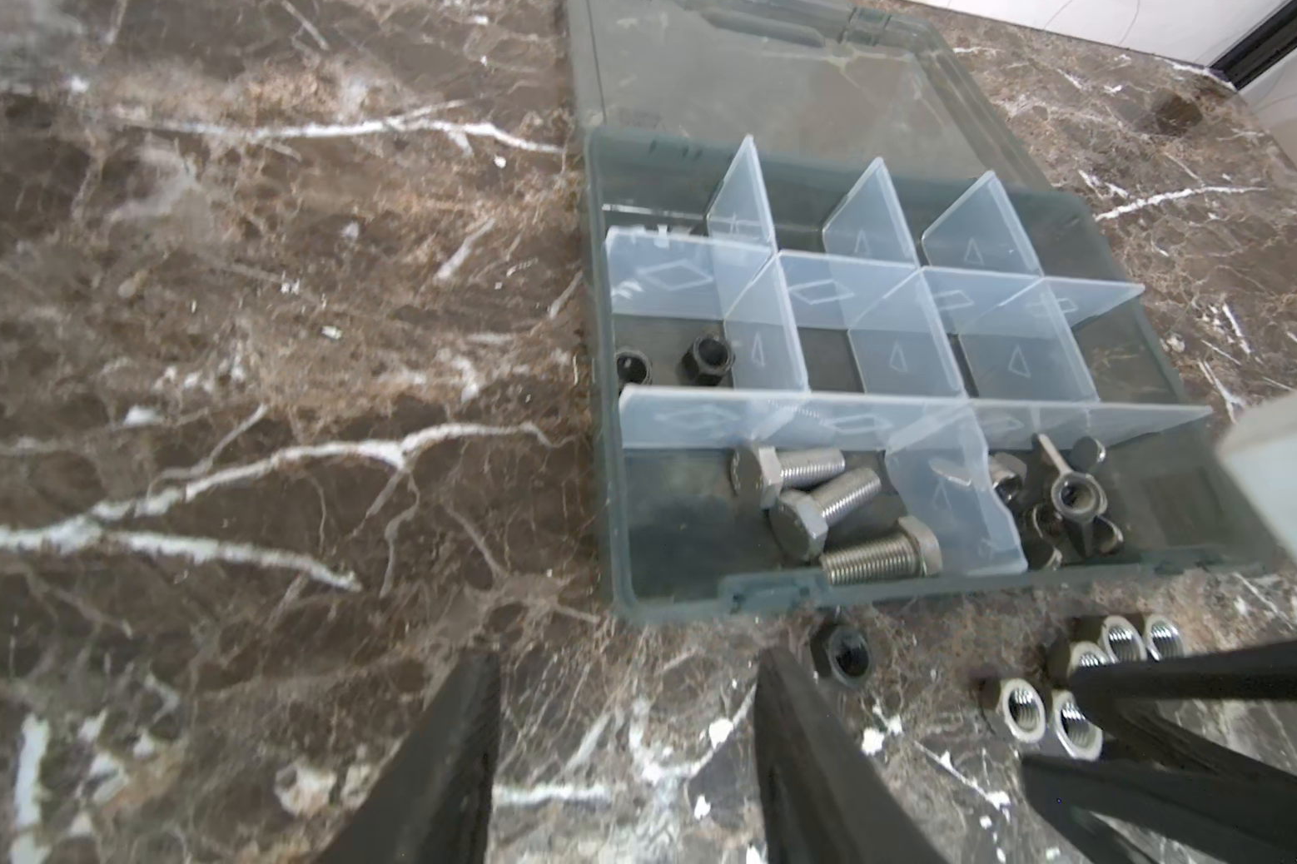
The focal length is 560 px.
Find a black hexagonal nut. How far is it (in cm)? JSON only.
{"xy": [841, 650], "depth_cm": 23.1}
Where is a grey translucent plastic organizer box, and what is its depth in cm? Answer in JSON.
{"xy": [918, 300], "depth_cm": 25.4}
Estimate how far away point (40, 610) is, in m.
0.176
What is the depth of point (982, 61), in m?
0.475
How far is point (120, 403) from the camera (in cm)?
20.6
